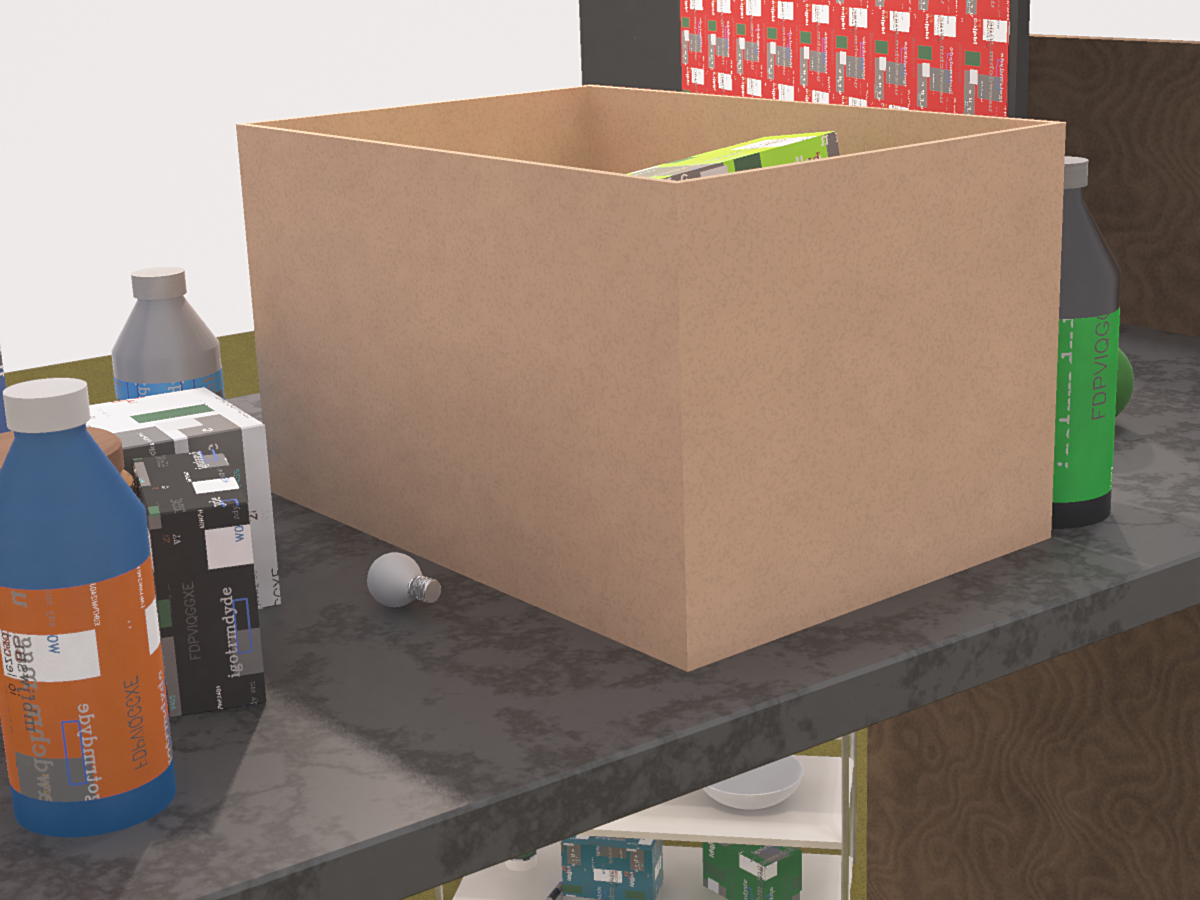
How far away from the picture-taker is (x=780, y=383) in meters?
0.832

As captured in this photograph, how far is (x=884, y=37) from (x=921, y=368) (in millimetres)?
417

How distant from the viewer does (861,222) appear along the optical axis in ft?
2.770

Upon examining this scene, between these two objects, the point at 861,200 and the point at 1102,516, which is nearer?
the point at 861,200

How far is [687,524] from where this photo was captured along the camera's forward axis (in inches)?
31.97

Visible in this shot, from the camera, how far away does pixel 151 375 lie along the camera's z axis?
3.381ft

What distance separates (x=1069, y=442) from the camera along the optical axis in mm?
985

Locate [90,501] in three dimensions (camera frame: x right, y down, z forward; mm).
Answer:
(-187, 19, 676)

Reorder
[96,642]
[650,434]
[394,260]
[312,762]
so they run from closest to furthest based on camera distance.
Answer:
[96,642] < [312,762] < [650,434] < [394,260]

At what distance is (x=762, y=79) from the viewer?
1.434 metres

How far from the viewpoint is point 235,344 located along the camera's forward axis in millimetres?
5800

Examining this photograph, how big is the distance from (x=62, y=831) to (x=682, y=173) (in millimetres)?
427

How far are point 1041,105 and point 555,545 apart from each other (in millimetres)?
782

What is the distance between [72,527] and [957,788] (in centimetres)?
122.1

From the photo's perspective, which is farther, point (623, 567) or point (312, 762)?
point (623, 567)

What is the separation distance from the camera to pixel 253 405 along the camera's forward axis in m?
1.314

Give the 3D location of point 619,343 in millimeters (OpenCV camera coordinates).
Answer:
(9, -47, 820)

